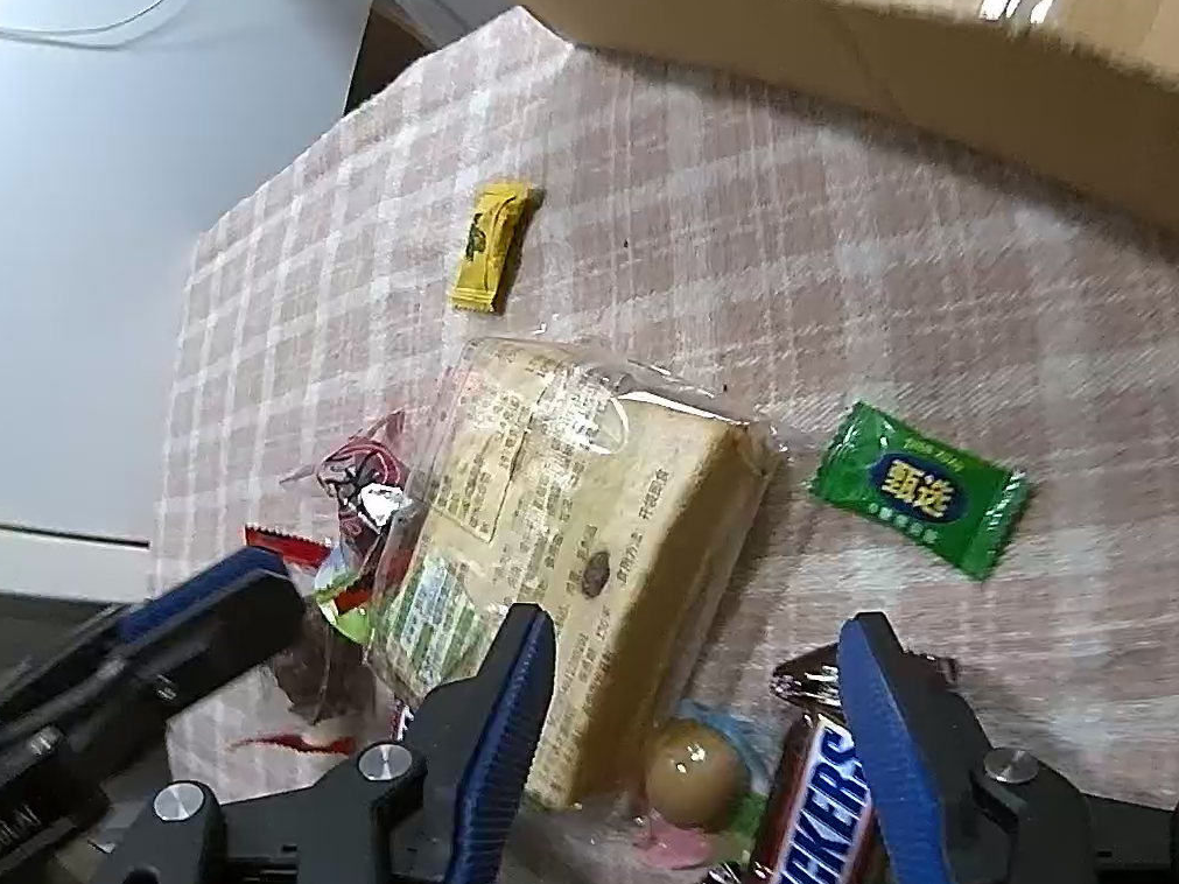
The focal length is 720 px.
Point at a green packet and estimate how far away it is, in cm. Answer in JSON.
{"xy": [918, 488], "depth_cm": 15.5}
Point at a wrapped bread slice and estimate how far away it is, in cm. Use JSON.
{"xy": [567, 547], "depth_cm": 16.6}
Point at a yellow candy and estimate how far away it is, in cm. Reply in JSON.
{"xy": [485, 247], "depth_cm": 23.3}
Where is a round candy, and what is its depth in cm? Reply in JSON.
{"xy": [685, 774], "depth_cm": 16.0}
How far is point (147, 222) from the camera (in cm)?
40.9
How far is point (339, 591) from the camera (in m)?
0.203
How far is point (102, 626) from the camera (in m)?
0.150
